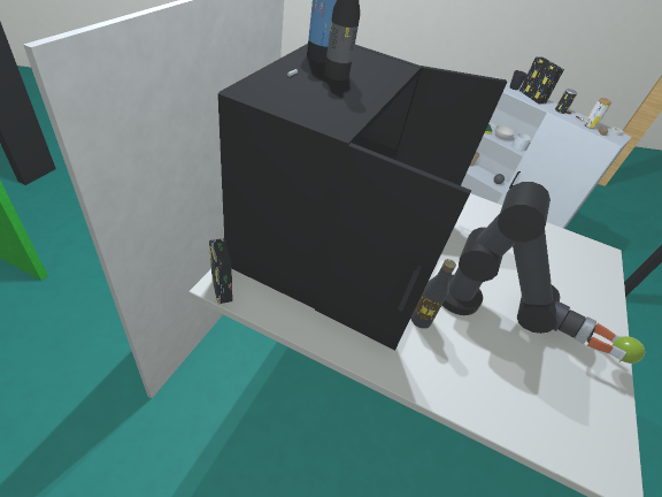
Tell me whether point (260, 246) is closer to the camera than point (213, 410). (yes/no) Yes
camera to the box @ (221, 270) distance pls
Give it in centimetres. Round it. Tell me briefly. Depth: 102 cm.
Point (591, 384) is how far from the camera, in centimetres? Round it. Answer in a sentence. It's 110 cm away.
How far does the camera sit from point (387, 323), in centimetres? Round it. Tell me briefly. Estimated at 103 cm.
